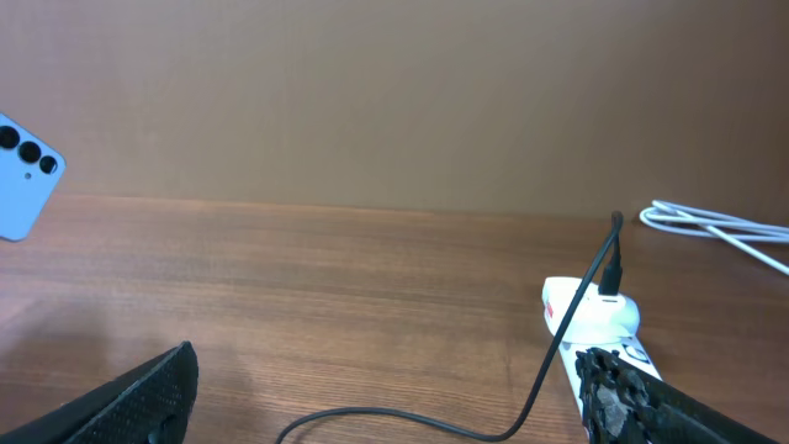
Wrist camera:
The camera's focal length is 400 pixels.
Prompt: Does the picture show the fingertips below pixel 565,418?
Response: No.

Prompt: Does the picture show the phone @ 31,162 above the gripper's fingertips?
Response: Yes.

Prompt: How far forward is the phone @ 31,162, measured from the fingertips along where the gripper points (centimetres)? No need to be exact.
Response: 19 cm in the pointing direction.

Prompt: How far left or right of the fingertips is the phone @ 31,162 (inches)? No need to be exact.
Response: Roughly 10 in left for the phone @ 31,162.

